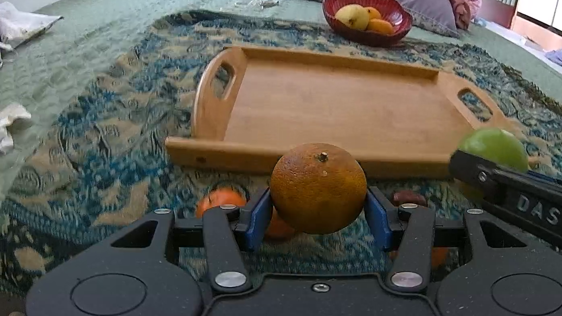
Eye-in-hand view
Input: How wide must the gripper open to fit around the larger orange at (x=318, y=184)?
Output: 4.5 centimeters
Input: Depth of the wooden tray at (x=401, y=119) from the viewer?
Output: 34.5 centimeters
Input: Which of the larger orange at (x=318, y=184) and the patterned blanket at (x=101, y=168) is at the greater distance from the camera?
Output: the patterned blanket
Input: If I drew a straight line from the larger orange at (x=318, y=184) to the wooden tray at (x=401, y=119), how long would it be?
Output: 23.8 centimeters
